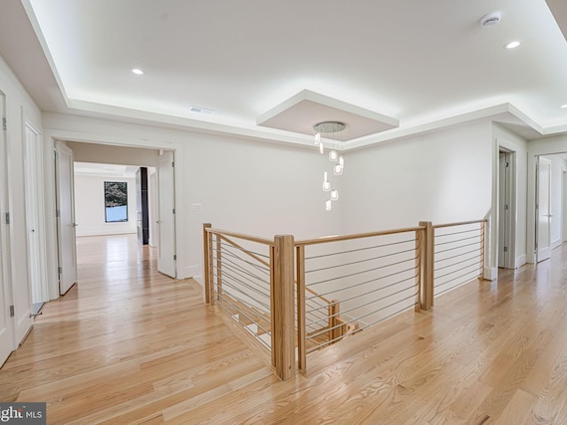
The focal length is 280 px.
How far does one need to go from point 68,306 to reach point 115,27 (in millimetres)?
3091

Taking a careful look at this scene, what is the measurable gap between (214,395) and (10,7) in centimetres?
271

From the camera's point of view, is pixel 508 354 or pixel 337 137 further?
pixel 337 137

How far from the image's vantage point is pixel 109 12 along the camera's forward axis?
7.04 ft

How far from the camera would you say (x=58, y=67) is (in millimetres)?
2961

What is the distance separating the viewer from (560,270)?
15.2ft

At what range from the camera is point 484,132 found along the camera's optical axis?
157 inches

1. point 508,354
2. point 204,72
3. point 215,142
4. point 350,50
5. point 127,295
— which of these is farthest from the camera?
point 215,142

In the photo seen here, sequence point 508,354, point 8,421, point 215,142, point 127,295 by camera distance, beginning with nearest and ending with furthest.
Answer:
1. point 8,421
2. point 508,354
3. point 127,295
4. point 215,142

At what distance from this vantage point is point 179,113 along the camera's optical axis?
4348mm

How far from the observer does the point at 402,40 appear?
240 cm

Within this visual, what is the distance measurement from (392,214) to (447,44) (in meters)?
3.44

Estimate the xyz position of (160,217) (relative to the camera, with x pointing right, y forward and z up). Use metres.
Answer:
(-2.11, 4.93, -0.09)

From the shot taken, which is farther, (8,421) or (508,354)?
(508,354)

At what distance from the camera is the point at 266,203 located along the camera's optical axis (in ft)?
17.7

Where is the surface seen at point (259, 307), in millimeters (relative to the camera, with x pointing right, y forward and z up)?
(-450, 5401, -1824)

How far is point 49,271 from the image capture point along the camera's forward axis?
367 centimetres

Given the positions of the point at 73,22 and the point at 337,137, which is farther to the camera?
the point at 337,137

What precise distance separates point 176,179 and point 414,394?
4.04 m

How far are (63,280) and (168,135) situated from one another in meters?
2.45

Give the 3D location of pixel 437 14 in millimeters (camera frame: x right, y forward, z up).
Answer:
(1166, 2050, 1493)

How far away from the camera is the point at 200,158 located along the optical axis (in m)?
4.65

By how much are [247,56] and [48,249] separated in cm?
344
